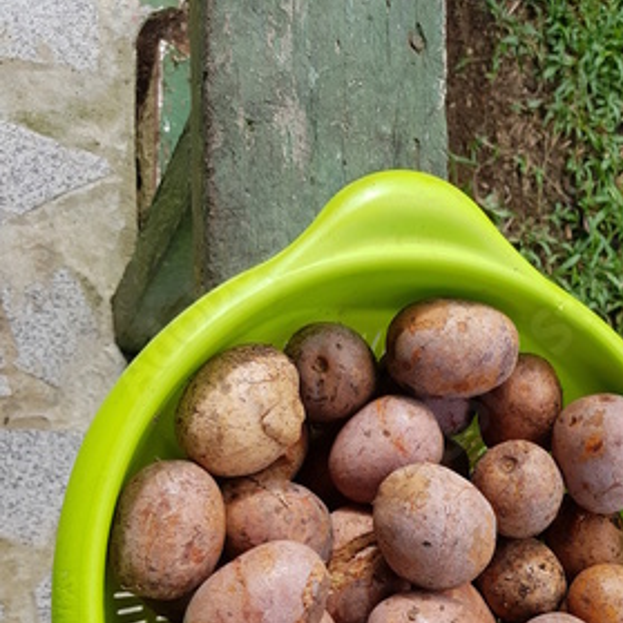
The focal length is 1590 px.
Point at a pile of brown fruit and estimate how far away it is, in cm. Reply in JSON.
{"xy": [387, 590], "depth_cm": 67.1}
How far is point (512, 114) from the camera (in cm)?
97.8
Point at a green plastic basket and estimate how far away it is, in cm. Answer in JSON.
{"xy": [108, 621], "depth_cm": 61.6}
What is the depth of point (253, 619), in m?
0.590
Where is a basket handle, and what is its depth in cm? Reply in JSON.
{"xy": [398, 224], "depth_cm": 61.4}
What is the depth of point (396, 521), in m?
0.629
